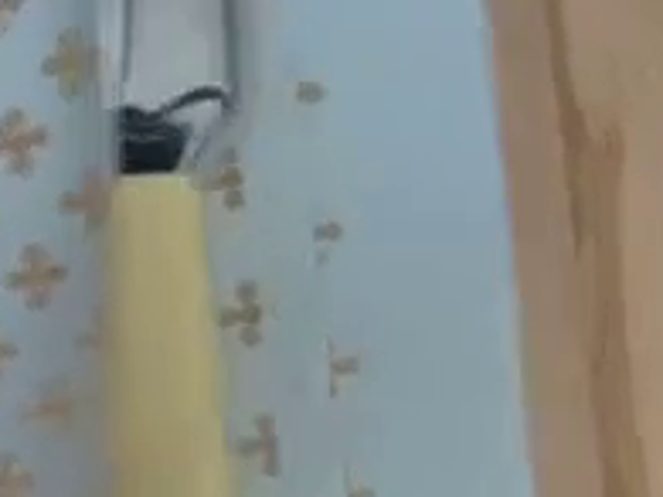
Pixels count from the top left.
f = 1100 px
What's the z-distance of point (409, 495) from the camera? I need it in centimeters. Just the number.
13.2
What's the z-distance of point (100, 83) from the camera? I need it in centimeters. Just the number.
12.4
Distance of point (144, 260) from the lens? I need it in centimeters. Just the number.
12.3
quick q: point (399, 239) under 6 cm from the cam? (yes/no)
No
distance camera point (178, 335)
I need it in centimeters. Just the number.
12.3
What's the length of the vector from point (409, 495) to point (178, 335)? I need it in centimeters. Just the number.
3.3
